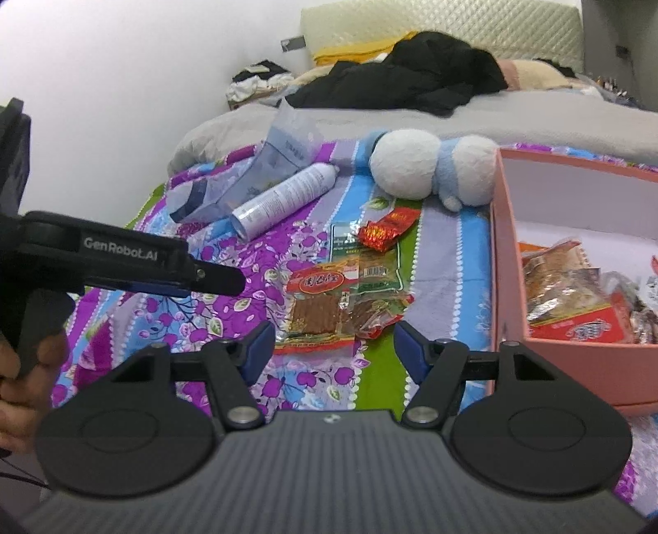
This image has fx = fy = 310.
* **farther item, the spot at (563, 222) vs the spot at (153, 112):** The spot at (153, 112).
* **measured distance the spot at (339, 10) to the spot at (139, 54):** 120.1 cm.
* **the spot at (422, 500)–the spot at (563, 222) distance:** 48.5 cm.
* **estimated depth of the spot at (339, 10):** 144.8 cm.
